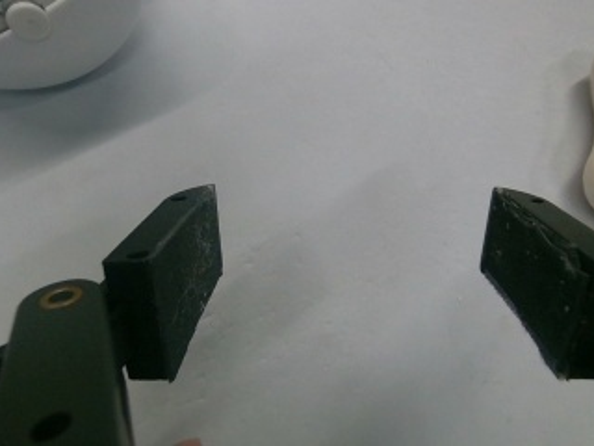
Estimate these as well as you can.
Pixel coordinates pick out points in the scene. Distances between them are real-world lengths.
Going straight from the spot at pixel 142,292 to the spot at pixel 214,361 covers 0.06 m.
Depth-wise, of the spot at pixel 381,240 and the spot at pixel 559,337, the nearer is the spot at pixel 559,337.
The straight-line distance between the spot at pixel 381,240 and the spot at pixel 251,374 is 0.06 m.
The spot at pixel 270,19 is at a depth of 0.18 m.
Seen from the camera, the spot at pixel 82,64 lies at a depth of 0.14 m.
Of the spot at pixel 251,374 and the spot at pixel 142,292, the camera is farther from the spot at pixel 251,374.
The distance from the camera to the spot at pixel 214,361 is 0.13 m.
